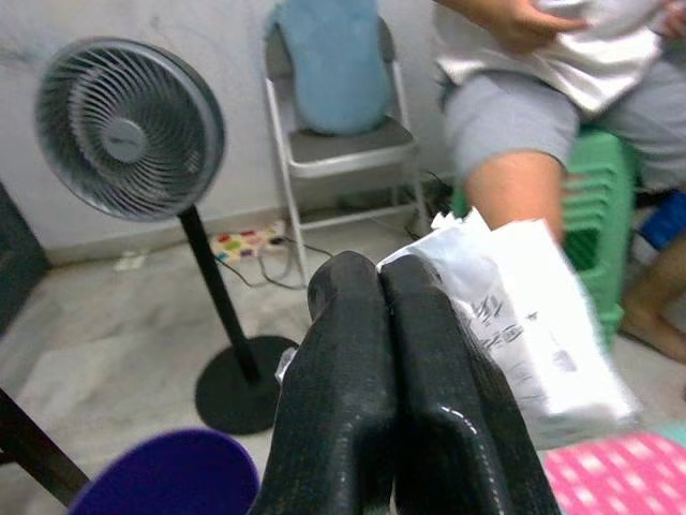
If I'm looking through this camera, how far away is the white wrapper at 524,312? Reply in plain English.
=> About 9.0 centimetres from the camera.
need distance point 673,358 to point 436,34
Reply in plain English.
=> My estimate is 84.9 centimetres.
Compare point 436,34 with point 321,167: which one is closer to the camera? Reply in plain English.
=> Point 436,34 is closer to the camera.
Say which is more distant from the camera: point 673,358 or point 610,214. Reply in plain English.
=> Point 673,358, it's more distant.
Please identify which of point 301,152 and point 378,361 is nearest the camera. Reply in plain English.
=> Point 378,361 is closer to the camera.
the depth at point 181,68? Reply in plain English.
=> That's 59.0 centimetres.
